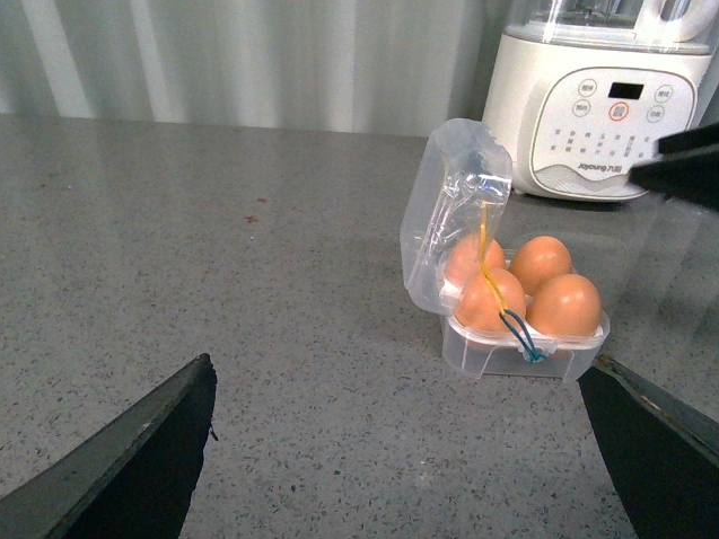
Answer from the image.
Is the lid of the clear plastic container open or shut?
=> The lid is open.
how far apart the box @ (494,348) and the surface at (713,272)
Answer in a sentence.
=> The distance of the box @ (494,348) from the surface at (713,272) is about 11.8 inches.
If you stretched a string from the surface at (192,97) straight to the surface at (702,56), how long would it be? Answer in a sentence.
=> As the crow flies, the surface at (192,97) to the surface at (702,56) is 26.1 inches.
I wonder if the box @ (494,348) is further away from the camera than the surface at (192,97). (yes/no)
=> no
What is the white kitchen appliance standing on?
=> It is standing on the grey speckled countertop.
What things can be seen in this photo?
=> There is a clear plastic container of brown eggs with a yellow and blue cord, a white kitchen appliance with a control panel, a grey speckled countertop, a pale wall and dark gripper fingers.
